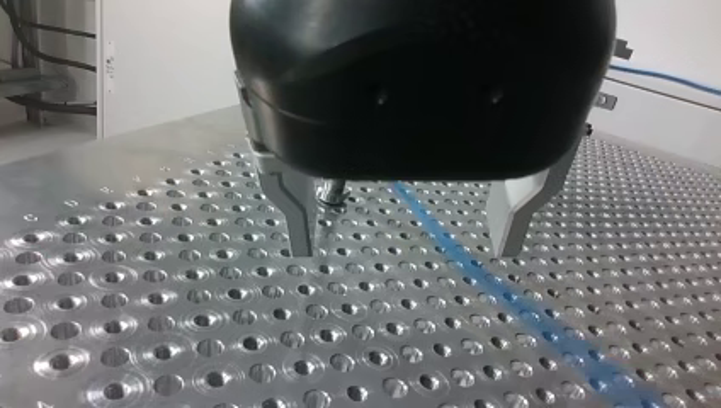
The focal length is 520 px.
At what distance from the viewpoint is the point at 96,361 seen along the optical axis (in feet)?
0.517

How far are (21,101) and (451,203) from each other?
1.939 metres

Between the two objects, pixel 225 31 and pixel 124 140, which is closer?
pixel 124 140

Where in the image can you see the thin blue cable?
[502, 294]

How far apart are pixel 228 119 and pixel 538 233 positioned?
23.1 centimetres

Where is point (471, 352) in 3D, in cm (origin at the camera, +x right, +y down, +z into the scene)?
(4.2, 5.3, 20.7)

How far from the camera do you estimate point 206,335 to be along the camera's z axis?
0.178 m

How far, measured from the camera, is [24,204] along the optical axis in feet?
0.728

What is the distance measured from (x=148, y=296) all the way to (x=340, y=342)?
72mm

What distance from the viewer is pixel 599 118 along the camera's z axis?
3.528ft

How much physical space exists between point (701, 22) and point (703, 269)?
0.946 m

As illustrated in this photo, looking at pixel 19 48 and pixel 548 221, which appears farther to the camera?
pixel 19 48

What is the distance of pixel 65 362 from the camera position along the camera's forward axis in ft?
0.505

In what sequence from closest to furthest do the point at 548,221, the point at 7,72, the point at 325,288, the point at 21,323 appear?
the point at 21,323, the point at 325,288, the point at 548,221, the point at 7,72

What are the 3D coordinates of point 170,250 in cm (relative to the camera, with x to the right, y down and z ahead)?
(-8.2, 1.3, 21.7)

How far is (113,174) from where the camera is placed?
265 mm

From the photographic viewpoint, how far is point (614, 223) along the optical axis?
1.233 ft

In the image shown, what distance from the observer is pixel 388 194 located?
32.5 cm
